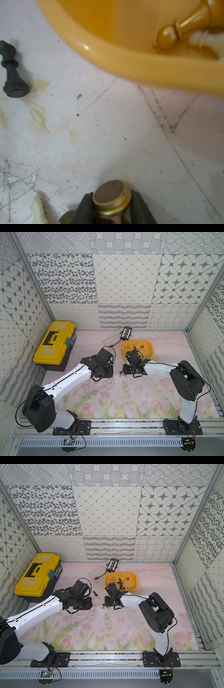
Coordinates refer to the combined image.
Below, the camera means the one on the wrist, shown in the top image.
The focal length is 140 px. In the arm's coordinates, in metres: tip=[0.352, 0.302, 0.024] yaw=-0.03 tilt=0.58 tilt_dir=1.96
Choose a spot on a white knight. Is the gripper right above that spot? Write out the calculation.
White knight: at (39, 221)
Where the gripper would land: (110, 200)
Offset right in the picture ~ -0.054 m
Offset up in the picture ~ -0.020 m
Picture right, in the arm's axes = (cos(yaw), sin(yaw)) = (cos(-0.03), sin(-0.03)) = (1.000, -0.030)
Picture up, in the arm's axes = (-sin(yaw), cos(yaw)) = (0.030, 1.000)
Move = offset right * picture right + offset up * picture up = -0.054 * (1.000, -0.030) + (-0.020) * (0.030, 1.000) = (-0.055, -0.018) m
New position = tip + move = (0.352, 0.302) + (-0.055, -0.018) = (0.297, 0.284) m
Distance to move = sqrt((-0.055)**2 + (-0.018)**2) = 0.058 m
Lined up (within 0.02 m)? 0.058 >= 0.02, so no
